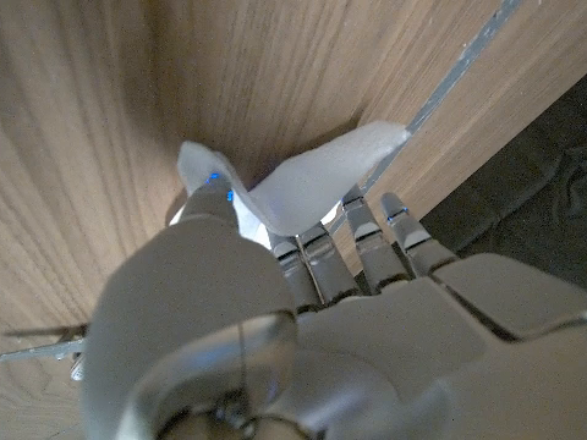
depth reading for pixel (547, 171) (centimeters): 33.5
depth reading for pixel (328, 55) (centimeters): 12.5
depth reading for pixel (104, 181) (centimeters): 12.4
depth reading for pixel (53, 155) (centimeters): 10.6
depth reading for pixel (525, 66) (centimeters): 21.7
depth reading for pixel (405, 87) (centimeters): 16.7
